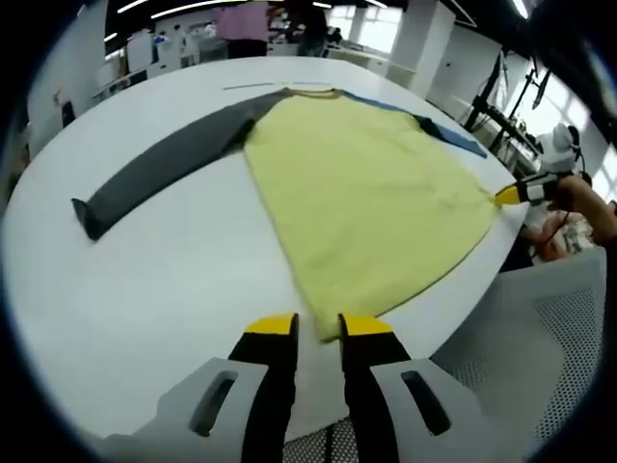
depth of the round white table @ (154,289)
(Unit: mm) -> 111 millimeters
How far does the spot at pixel (298,51) lie from the point of view of this shot in mm? -> 1623 millimeters
camera to the spot at pixel (294,242) distance pls
(Unit: mm) -> 156 millimeters
Can you measure the round white table @ (154,289) to the spot at pixel (147,207) in mm? -> 88 millimeters
How far does the spot at pixel (147,207) lie from the point of view of this shot in mm? -> 150 millimeters
